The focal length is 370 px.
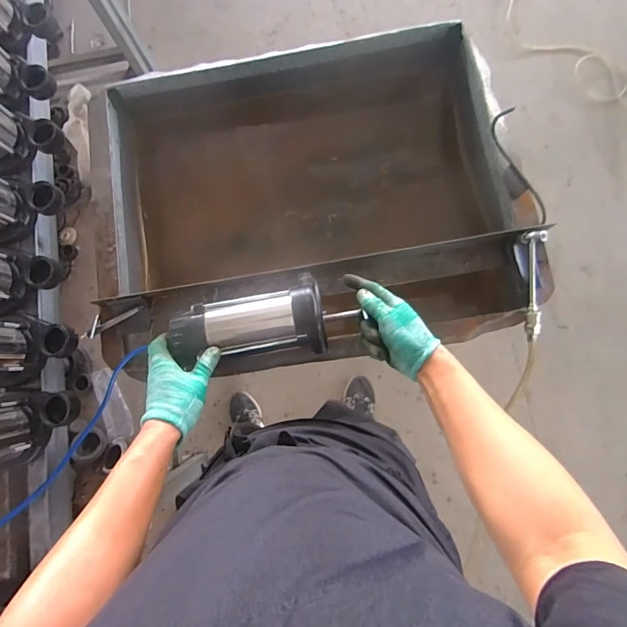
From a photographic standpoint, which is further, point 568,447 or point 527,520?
point 568,447

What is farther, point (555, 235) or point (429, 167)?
point (555, 235)

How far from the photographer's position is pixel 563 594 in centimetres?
28.5

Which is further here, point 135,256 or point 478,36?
point 478,36

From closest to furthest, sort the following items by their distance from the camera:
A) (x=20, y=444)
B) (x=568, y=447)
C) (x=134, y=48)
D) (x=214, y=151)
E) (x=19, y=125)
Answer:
(x=20, y=444)
(x=19, y=125)
(x=214, y=151)
(x=134, y=48)
(x=568, y=447)

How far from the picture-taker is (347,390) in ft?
4.427

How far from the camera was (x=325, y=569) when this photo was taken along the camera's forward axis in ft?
0.860

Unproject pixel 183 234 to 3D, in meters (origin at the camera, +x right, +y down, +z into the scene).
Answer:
(-0.307, -0.187, 0.850)

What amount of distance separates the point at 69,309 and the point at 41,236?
96.1cm

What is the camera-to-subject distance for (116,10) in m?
1.153

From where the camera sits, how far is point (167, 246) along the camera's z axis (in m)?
0.850

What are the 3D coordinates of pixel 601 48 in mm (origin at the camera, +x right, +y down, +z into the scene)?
(1112, -1036, 1489)

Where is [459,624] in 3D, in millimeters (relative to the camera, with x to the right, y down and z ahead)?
(73, 156, 201)

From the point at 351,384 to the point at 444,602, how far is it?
3.733ft

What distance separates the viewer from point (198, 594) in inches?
9.35

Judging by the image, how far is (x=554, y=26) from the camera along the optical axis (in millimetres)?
1512

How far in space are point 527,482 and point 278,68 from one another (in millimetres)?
761

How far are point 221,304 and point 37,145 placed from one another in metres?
0.481

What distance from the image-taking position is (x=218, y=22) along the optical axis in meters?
1.501

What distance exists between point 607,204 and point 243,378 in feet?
4.785

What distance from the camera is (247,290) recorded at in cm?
64.4

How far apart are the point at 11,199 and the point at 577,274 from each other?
169.0 cm

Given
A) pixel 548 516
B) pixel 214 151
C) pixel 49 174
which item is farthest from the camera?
pixel 214 151
